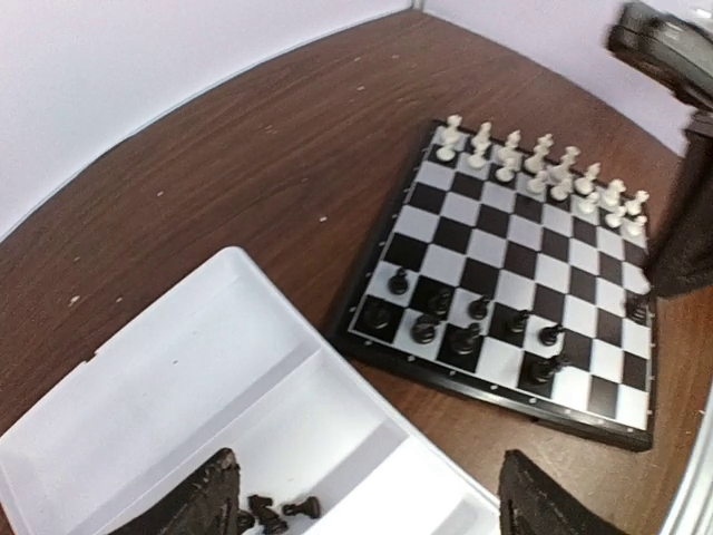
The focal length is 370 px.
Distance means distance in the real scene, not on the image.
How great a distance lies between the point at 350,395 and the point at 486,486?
0.118m

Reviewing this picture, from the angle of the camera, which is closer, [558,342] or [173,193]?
[558,342]

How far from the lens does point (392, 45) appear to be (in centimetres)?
52.0

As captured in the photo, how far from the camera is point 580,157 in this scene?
0.406 m

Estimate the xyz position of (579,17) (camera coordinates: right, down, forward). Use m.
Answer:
(0.367, -0.449, 0.465)

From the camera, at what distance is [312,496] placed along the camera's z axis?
0.212m

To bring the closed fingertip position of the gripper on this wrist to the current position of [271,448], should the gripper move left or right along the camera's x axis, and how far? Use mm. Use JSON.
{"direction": "left", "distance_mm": 66}

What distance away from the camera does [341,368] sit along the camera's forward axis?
0.758 ft

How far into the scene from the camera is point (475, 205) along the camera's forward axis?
1.079ft

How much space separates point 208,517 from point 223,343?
0.208 meters

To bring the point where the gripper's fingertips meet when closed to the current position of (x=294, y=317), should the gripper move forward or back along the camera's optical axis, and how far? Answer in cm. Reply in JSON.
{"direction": "forward", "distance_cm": 14.9}

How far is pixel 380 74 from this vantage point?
0.468 metres

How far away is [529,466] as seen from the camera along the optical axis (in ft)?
0.258

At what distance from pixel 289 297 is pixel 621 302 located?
0.957ft

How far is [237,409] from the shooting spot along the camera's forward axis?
24.4 cm

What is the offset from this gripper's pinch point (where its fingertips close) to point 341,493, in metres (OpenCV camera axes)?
(-0.018, 0.089, 0.126)

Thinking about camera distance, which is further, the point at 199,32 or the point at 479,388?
the point at 199,32

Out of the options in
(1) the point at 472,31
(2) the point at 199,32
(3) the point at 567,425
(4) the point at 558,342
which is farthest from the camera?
(1) the point at 472,31

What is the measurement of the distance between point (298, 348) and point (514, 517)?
21.1 centimetres

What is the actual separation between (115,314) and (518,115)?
514mm

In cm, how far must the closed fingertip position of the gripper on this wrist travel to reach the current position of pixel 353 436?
15.6

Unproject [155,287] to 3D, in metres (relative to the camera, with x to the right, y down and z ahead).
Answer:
(-0.184, 0.008, 0.291)

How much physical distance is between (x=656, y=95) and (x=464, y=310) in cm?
54.5

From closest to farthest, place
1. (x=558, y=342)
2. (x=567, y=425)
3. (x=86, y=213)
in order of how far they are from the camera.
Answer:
(x=567, y=425)
(x=558, y=342)
(x=86, y=213)

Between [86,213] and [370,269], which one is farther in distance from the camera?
[86,213]

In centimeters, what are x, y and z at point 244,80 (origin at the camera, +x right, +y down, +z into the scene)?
(-17.0, -27.4, 45.4)

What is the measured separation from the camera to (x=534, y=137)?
416 millimetres
